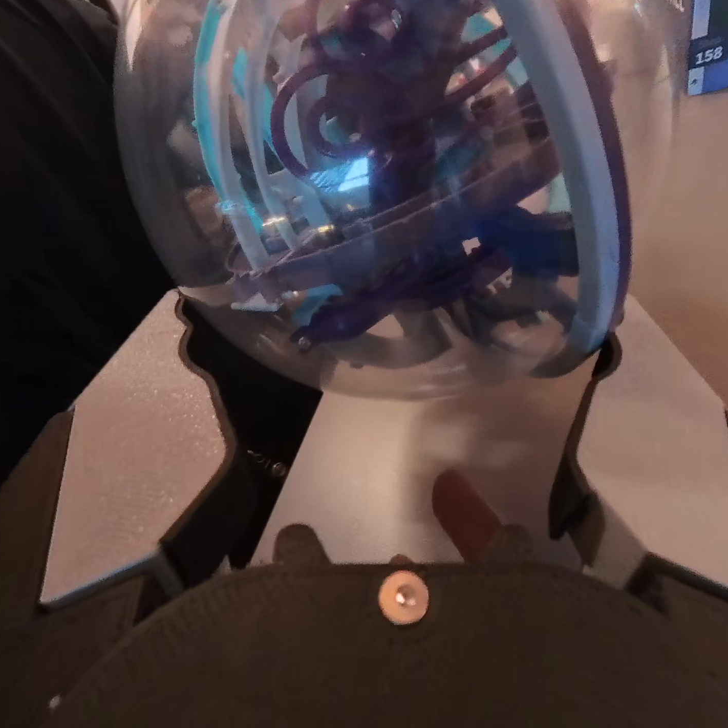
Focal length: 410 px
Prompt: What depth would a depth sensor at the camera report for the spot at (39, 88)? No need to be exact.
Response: 243 millimeters

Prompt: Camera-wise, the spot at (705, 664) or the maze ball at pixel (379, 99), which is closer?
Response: the spot at (705, 664)

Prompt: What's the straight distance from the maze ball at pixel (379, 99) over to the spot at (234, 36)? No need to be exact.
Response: 33 millimeters

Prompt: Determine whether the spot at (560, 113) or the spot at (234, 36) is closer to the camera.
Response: the spot at (560, 113)

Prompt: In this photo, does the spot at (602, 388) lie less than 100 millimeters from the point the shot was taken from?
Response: yes

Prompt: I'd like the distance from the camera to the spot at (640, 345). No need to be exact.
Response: 93 millimeters

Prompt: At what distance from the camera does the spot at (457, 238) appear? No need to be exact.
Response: 79 millimeters

